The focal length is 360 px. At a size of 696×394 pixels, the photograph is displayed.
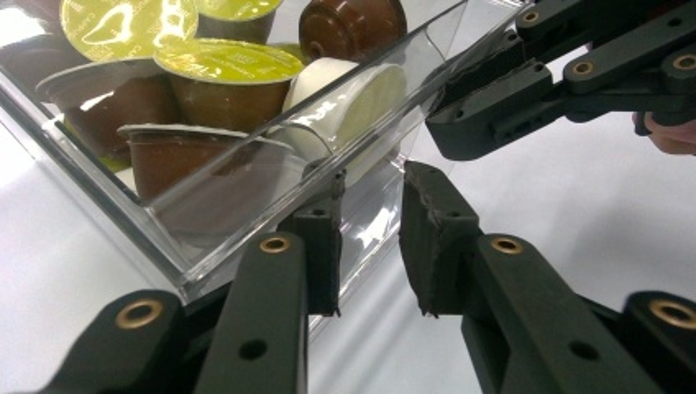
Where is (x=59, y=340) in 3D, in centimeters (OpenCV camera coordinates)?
(-12.2, 6.1, 14.9)

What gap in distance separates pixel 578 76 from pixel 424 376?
5.08 inches

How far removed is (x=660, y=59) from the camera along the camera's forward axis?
9.7 cm

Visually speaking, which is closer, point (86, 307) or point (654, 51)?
point (654, 51)

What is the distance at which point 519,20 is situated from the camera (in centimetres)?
13.2

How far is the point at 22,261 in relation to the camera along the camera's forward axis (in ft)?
0.551

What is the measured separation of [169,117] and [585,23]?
0.152 metres

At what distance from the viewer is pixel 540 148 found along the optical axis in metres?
0.255

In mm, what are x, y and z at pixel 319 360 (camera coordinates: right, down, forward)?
(-13, 71, 155)

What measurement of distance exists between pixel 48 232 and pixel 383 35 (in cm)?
19.1

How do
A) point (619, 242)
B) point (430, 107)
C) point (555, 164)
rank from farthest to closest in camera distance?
point (555, 164) → point (619, 242) → point (430, 107)

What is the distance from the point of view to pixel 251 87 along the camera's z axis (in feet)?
0.365

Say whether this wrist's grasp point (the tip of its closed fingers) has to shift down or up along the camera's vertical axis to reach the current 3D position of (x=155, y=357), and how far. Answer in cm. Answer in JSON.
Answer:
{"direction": "down", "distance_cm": 1.8}

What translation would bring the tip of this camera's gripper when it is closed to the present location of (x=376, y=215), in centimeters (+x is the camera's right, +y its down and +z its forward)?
(0.6, 0.9, 9.2)

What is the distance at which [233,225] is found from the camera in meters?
0.082

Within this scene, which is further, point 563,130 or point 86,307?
point 563,130

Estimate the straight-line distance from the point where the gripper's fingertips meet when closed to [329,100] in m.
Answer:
0.035

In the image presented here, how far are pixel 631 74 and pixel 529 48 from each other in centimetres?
4.0

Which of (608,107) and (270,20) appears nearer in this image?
(608,107)

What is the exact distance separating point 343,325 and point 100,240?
0.424 ft

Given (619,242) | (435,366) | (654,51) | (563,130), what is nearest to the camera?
(654,51)

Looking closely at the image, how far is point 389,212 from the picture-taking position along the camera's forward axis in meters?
0.205

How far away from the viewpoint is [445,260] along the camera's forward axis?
65 mm

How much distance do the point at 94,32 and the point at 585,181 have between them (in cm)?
28.0

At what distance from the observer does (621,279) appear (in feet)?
0.636

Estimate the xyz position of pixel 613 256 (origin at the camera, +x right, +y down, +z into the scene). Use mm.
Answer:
(152, 34, 202)

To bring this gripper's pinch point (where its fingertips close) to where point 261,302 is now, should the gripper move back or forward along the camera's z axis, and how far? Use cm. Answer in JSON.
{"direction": "back", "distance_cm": 6.1}
